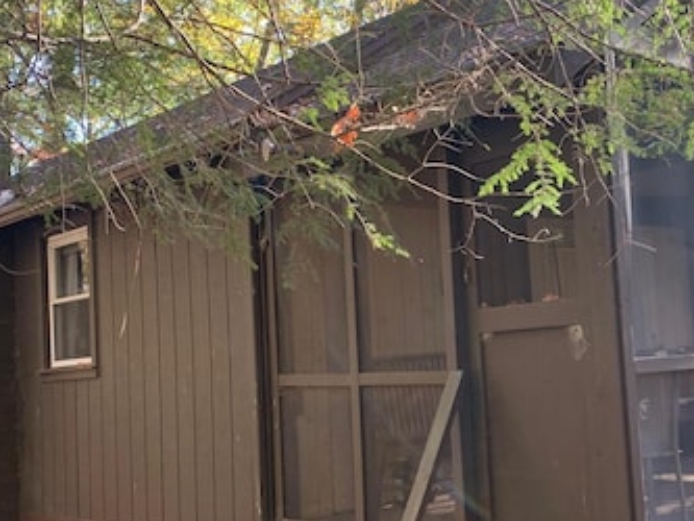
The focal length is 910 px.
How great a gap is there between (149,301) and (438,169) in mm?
3039

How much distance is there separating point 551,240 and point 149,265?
3636 millimetres

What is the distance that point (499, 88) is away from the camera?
3.48 meters

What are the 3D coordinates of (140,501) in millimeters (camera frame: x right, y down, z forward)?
(-1513, 1781, 6821)

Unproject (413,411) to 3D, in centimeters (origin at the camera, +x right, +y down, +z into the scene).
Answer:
(35, 79, 468)

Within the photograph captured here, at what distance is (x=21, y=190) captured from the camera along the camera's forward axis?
5.58 metres

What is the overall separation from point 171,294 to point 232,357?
2.99ft

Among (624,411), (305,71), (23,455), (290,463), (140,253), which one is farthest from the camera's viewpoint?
(23,455)

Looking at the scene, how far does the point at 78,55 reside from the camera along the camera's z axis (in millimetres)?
3827

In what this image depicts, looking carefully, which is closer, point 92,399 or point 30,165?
point 30,165

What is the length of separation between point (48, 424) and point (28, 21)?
5042 millimetres

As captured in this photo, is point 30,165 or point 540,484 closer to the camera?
point 540,484

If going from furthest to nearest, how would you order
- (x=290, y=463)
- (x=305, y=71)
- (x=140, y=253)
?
(x=140, y=253), (x=290, y=463), (x=305, y=71)

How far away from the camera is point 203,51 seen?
14.2ft

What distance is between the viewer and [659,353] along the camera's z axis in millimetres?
3994

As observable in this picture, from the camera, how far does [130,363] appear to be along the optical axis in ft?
23.1

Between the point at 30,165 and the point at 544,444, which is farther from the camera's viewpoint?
the point at 30,165

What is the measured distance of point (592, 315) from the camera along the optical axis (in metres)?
3.89

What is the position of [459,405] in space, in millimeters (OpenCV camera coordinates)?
(546, 700, 4334)

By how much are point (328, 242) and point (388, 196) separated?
43cm

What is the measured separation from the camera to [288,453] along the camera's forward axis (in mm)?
5473

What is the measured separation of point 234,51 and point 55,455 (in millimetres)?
5144

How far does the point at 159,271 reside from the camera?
6772 mm
